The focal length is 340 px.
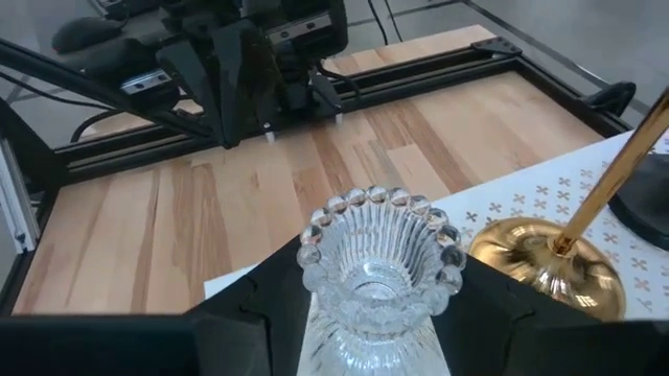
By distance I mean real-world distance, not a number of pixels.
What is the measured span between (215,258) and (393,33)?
255.5 cm

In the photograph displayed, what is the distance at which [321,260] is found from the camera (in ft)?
0.262

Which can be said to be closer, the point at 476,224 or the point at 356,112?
the point at 476,224

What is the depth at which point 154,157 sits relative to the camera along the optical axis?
0.489 metres

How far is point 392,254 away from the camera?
9.3cm

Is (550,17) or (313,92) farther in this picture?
(550,17)

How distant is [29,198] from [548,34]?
2.790 meters

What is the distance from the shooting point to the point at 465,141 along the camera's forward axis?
0.456 m

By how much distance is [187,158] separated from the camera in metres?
0.493

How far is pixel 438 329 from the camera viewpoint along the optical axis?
8.7 cm

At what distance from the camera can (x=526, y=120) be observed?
472 millimetres

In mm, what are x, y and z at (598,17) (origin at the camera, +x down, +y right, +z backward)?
(-1204, 1829, -2328)

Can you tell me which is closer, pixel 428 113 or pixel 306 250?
pixel 306 250

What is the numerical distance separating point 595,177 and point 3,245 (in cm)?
65.5

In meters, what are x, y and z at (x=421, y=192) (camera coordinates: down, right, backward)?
(0.004, 0.103, -0.405)

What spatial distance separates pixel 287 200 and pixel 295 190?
0.056 ft

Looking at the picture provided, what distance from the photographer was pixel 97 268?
0.378 m
